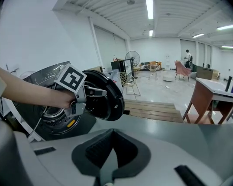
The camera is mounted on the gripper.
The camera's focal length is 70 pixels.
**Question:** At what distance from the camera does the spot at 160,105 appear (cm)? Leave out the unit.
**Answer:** 118.3

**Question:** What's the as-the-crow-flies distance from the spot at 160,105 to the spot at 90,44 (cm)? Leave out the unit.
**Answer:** 239.1

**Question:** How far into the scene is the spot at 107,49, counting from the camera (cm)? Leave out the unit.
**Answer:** 258.5

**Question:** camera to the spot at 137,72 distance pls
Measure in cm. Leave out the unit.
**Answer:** 452.5

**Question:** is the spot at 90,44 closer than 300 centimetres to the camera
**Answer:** yes

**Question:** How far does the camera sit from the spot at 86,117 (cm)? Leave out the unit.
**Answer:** 74.1

